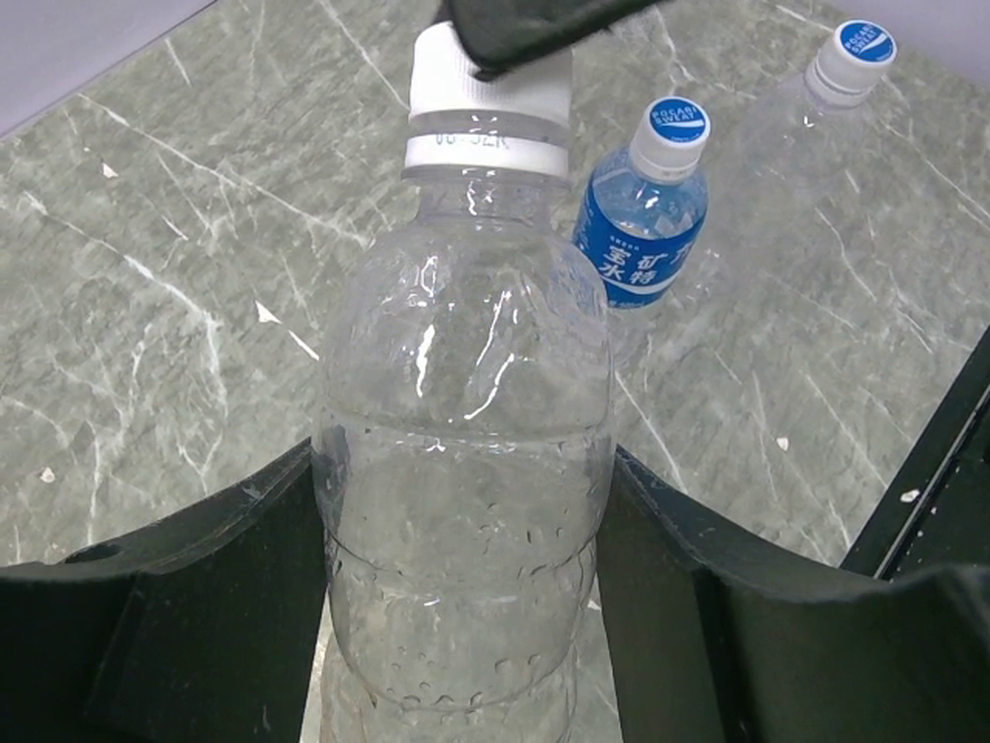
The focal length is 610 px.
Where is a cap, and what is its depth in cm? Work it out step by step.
Position in the image: (675, 127)
Edges: (653, 178), (687, 100)
Size in the image = √((687 - 653)² + (178 - 100)²) = 85 px
Actual size ≈ 3.6 cm
Distance = focal length × actual size / size in the image = 610 × 3.6 / 85 = 25.8 cm
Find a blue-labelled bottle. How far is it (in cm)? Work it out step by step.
Position in the image: (641, 220)
Edges: (585, 197), (688, 250)
Size in the image = √((688 - 585)² + (250 - 197)²) = 116 px
Actual size ≈ 5.9 cm
Distance = focal length × actual size / size in the image = 610 × 5.9 / 116 = 31.0 cm
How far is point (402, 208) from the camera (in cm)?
48.8
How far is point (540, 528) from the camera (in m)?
0.10
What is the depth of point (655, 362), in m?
0.44
